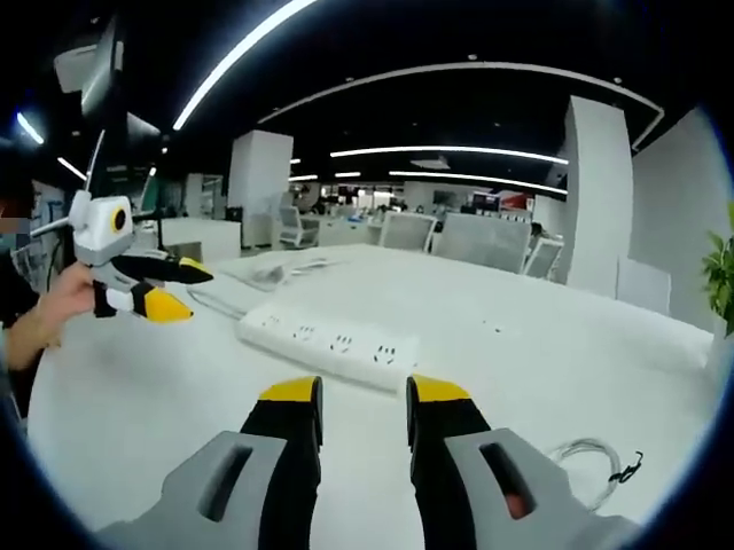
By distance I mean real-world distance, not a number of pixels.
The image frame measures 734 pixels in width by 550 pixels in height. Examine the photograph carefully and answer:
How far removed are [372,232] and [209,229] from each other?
163.8cm

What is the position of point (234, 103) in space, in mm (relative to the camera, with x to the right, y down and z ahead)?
(-2168, -2849, 2843)

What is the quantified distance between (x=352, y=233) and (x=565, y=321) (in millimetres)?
2456

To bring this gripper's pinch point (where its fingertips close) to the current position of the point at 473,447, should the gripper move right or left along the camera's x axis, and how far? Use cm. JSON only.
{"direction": "right", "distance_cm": 2.0}

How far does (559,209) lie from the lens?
342.1 centimetres

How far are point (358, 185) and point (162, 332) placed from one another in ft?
15.90

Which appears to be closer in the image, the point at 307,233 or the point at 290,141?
the point at 307,233

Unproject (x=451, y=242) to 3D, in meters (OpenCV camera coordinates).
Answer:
(0.414, -0.157, 1.110)

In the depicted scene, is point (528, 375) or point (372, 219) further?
point (372, 219)

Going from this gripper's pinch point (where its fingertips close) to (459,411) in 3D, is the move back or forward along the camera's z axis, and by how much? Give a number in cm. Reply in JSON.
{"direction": "back", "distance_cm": 5.4}

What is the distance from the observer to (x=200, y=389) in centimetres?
16.6

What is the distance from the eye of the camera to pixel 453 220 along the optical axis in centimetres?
111.1

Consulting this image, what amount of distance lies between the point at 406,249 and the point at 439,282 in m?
1.33

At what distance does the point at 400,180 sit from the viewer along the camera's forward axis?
4.49 m

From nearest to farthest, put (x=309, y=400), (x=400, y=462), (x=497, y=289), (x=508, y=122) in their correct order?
(x=309, y=400) < (x=400, y=462) < (x=497, y=289) < (x=508, y=122)

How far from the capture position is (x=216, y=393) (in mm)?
167

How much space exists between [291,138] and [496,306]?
17.741 ft

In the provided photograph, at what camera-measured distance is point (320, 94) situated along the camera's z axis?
277.9cm

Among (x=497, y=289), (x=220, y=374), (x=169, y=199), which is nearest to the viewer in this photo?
(x=220, y=374)

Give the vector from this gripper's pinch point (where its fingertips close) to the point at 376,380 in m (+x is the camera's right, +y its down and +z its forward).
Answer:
(-0.001, 0.041, 0.078)

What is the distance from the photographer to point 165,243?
4.784ft

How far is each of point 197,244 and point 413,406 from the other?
2103 millimetres

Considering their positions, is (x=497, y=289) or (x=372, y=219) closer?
(x=497, y=289)

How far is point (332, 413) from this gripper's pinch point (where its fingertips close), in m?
0.08

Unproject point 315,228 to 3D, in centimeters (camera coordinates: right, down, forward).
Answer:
(-68.3, -64.6, 328.8)

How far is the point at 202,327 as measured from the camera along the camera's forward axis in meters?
0.27

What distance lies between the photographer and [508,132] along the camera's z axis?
2.85 meters
